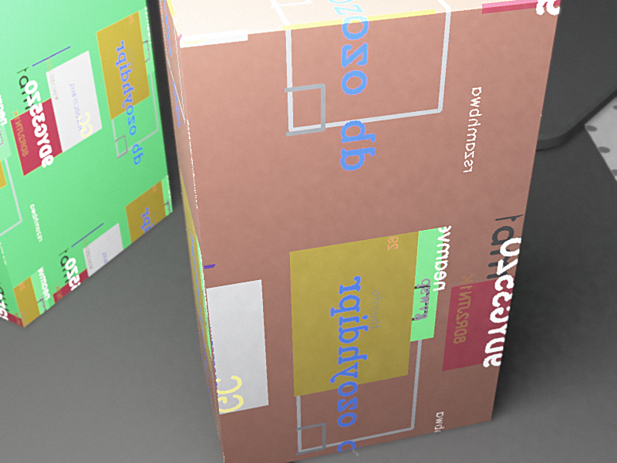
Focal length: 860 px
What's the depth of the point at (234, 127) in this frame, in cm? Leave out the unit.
21.6
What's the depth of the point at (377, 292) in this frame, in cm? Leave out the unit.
26.0
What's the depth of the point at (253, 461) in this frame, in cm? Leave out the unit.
29.1
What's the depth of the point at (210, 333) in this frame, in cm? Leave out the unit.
25.4
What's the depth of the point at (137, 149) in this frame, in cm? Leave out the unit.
38.1
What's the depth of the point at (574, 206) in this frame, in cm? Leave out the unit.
42.0
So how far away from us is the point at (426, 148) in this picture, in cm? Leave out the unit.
23.4
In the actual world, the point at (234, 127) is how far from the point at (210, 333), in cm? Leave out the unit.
6.8
